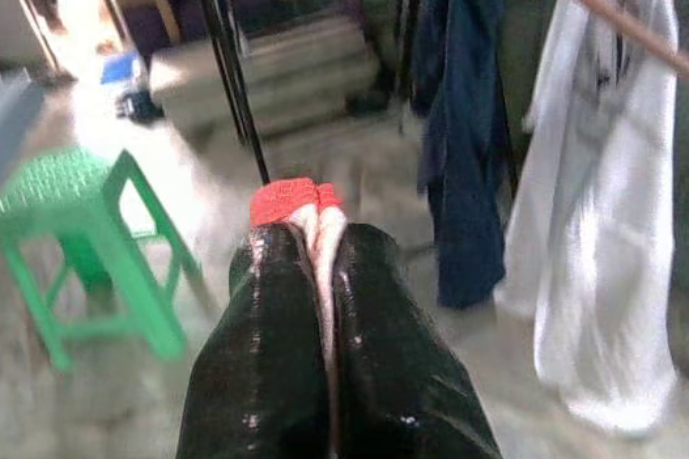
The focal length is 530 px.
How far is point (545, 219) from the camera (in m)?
0.824
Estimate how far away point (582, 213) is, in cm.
67.3
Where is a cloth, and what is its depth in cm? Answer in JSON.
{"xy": [588, 237], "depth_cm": 66.8}
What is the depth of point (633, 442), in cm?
80.7
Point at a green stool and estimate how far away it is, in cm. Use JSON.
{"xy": [63, 196], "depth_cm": 93.5}
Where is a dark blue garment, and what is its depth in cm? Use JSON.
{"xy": [458, 93], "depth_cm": 74.8}
